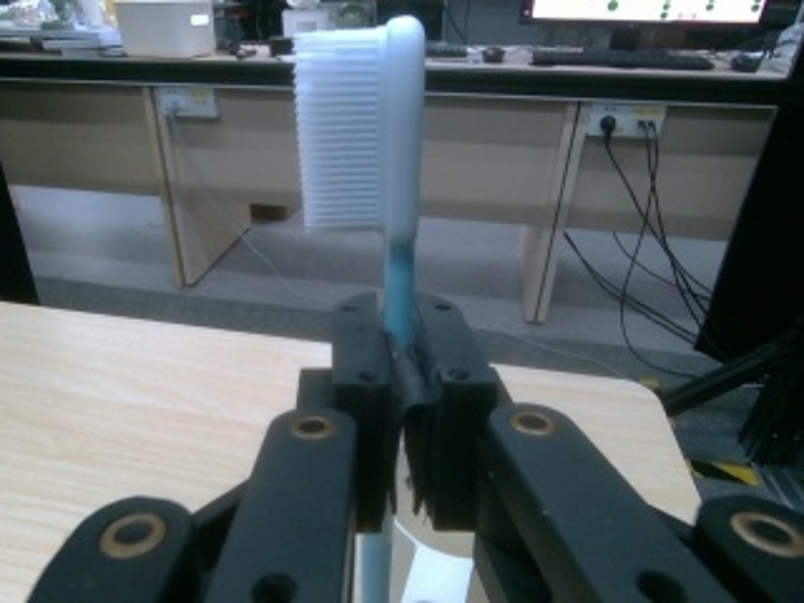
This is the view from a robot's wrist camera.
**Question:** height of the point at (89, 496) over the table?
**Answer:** Approximately 0.0 centimeters.

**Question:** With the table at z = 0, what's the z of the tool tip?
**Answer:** Approximately 23.8 centimeters.

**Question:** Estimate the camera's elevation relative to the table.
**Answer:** Approximately 30.1 centimeters.

